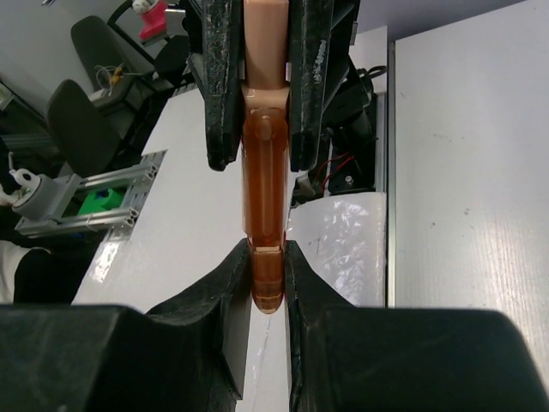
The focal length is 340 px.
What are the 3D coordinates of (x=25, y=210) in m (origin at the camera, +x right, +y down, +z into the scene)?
(-0.610, 0.017, 0.790)

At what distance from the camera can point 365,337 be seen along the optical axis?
0.032 metres

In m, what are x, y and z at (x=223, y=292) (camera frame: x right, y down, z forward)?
(-0.015, 0.023, 0.087)

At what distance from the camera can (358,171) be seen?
0.500m

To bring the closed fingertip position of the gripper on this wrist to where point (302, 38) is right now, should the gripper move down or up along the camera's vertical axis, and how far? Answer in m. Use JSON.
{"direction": "up", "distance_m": 0.058}

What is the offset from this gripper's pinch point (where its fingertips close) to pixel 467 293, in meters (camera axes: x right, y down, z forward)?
(0.204, 0.077, 0.206)

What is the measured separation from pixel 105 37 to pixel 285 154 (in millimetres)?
2747

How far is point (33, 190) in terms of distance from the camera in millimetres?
793

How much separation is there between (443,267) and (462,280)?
0.079 feet

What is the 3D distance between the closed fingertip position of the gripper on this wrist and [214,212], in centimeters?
46.8

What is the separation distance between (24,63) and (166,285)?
241.4cm

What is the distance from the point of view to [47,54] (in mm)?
2257

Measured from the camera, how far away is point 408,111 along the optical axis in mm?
531

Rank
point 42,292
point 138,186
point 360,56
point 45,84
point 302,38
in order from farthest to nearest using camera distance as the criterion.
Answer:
point 45,84 → point 42,292 → point 138,186 → point 360,56 → point 302,38

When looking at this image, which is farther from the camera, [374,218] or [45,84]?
[45,84]

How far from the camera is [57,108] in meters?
1.553

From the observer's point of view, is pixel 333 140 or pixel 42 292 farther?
pixel 42 292

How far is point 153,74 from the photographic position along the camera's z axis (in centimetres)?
262.8

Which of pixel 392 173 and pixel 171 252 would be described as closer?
pixel 392 173

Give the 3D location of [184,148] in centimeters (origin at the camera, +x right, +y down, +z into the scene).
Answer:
(-22.3, -12.7, 76.6)

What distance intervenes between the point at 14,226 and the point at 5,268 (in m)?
0.144

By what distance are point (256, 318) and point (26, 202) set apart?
0.671 m

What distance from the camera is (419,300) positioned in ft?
1.226

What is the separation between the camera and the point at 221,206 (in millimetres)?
604

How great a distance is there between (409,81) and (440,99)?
72 mm

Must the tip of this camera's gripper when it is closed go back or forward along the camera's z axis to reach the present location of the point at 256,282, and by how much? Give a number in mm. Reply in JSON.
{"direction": "back", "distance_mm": 27}

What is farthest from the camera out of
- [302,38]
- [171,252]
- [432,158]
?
[171,252]
